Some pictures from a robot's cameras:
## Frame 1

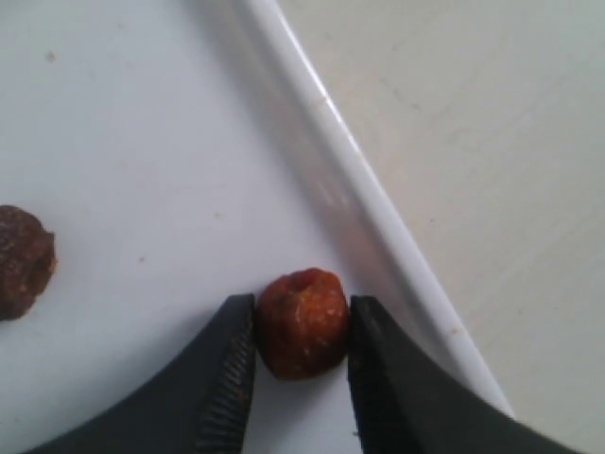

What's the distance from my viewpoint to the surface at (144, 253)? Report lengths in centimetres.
12.1
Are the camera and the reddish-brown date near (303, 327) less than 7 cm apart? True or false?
false
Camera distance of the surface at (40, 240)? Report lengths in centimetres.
10.4
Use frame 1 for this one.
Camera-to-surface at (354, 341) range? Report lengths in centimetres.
10.6
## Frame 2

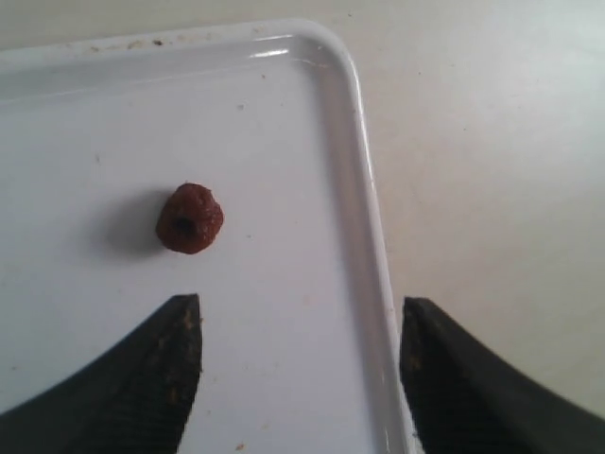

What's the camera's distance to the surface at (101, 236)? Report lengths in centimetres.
18.3
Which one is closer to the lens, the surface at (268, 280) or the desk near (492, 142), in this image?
surface at (268, 280)
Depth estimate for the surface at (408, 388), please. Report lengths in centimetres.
11.3
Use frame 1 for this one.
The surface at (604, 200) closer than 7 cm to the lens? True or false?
false
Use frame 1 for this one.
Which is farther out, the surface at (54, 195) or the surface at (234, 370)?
surface at (54, 195)
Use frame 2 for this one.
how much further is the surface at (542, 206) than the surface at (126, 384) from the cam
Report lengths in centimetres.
21.8
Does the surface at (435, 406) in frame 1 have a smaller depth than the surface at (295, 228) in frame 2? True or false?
true
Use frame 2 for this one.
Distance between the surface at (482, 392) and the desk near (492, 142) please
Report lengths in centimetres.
21.9
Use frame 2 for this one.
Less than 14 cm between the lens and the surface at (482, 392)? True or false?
true
